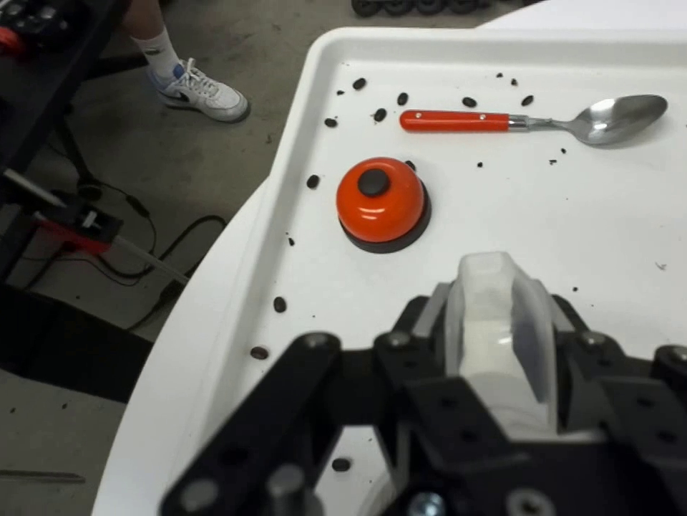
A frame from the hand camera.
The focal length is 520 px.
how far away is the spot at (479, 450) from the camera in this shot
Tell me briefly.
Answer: About 8.1 cm from the camera.
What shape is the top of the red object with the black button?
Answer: It is a rounded dome.
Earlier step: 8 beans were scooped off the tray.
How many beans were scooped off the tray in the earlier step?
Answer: 8 beans
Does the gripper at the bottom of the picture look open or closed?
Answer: It looks closed
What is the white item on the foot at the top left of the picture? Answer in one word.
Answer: Shoe
